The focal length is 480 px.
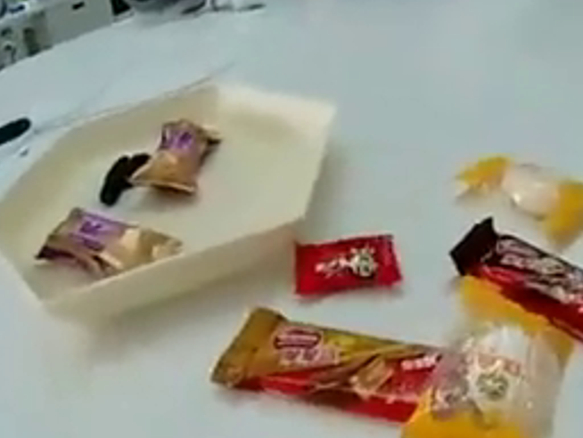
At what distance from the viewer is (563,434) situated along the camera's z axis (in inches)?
5.07

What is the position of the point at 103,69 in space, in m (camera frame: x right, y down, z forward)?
(-0.255, -0.196, 0.585)

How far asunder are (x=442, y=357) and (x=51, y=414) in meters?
0.153

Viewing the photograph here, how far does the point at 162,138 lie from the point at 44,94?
369mm

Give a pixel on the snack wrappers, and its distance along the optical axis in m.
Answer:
(556, 290), 0.166 m

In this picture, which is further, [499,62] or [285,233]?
[499,62]

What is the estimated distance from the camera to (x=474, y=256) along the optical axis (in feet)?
0.616

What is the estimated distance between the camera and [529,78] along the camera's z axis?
1.287 feet

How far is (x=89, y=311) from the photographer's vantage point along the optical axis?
0.188 m

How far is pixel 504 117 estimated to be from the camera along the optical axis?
1.063ft

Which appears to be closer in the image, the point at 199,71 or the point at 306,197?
the point at 306,197

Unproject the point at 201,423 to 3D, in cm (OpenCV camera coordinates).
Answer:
(-3.4, 7.0, 15.7)

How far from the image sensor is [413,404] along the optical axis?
0.458ft

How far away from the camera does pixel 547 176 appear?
223 mm

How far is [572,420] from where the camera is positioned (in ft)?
0.432

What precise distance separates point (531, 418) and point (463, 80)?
33.2 centimetres

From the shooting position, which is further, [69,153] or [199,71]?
[199,71]

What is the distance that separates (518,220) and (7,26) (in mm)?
2872
